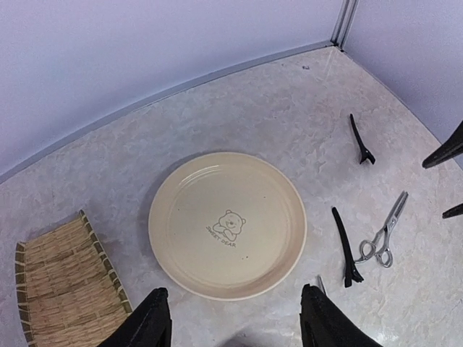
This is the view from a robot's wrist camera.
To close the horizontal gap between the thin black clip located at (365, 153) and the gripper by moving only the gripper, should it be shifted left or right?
right
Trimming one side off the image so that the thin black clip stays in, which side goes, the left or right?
left
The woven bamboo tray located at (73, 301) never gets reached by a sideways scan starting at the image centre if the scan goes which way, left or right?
right
